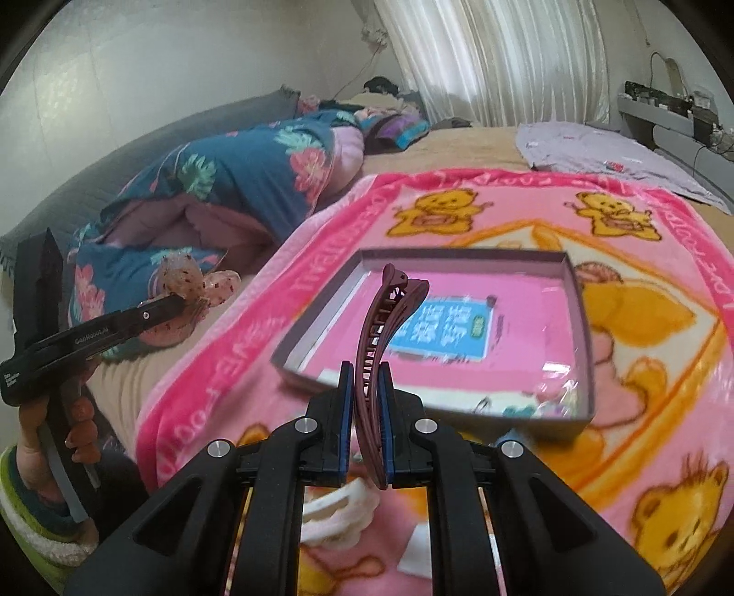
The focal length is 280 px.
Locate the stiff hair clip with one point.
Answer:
(380, 348)

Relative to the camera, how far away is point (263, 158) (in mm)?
504

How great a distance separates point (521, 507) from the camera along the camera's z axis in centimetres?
4.3

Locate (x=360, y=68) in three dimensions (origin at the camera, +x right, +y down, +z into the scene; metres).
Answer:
(-0.029, -2.234, 2.006)

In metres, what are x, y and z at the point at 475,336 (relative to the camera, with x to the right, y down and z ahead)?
(0.114, 0.036, 0.273)

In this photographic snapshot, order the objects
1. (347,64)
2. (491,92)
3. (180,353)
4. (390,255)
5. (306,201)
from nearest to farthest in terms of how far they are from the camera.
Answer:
(390,255), (180,353), (306,201), (491,92), (347,64)

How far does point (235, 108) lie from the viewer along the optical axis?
134.5 centimetres

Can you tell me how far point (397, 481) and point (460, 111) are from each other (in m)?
2.832

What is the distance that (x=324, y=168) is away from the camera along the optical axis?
23.73 inches

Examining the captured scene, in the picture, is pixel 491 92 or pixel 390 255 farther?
pixel 491 92

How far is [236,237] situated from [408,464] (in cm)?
62.8

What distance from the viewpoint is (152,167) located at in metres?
0.431

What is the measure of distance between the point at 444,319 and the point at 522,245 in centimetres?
19.9

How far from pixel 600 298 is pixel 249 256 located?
686 millimetres

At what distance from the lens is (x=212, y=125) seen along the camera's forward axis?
1191 millimetres

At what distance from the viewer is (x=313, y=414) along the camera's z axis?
3.47 inches

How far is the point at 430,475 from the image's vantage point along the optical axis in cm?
6.4

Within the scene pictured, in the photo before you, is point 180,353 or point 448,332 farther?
point 180,353
